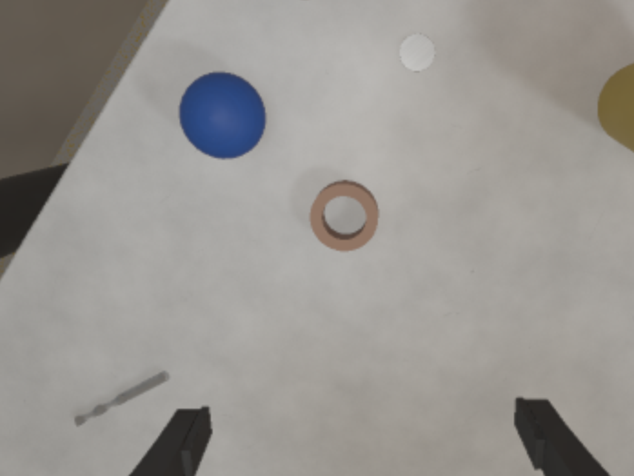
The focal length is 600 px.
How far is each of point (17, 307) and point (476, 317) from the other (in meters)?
0.37

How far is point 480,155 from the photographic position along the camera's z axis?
42.9 cm

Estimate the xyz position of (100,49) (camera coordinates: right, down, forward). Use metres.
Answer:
(-0.411, -0.359, 1.221)

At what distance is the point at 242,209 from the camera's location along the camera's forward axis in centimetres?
45.9

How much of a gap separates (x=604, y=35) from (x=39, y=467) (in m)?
0.57

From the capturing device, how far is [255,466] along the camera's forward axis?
514 mm

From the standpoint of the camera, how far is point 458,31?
16.20 inches

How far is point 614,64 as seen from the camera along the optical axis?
1.324 ft

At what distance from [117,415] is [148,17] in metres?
0.97

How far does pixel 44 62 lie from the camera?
1.07 m

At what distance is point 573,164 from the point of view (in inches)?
16.63

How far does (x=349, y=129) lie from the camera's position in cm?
43.6

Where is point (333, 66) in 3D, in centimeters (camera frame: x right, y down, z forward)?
(1.2, -11.9, 42.7)
